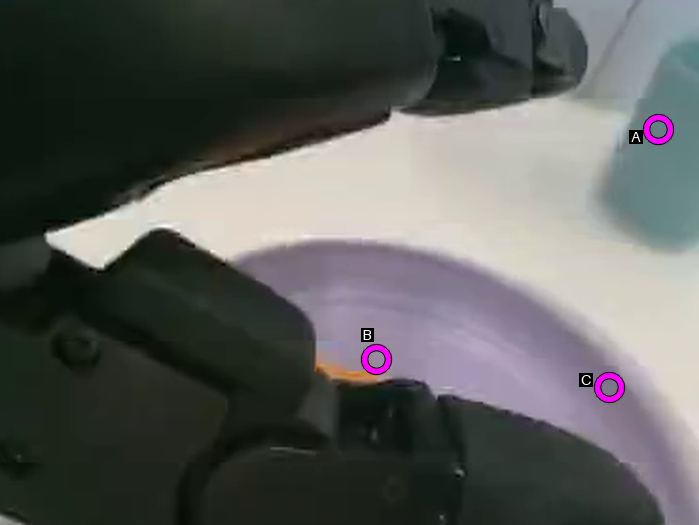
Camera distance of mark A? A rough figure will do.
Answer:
~35 cm
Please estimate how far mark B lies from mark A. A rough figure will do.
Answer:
~19 cm
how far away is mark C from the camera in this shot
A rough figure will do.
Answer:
~27 cm
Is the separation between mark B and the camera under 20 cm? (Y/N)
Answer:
N
